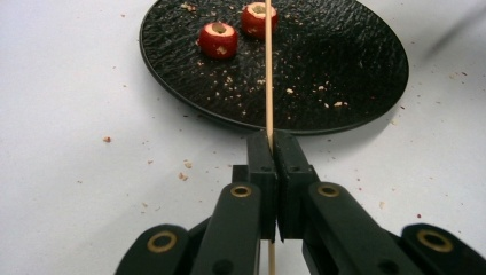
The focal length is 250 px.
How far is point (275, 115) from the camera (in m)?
0.15
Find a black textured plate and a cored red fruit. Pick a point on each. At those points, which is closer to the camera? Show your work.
Black textured plate: pixel (342, 63), depth ≈ 20.1 cm
Cored red fruit: pixel (218, 36), depth ≈ 17.9 cm
Comparison: 17.9 < 20.1
Closer to the camera: cored red fruit
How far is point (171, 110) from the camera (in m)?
0.17
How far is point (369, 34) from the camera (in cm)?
21.7
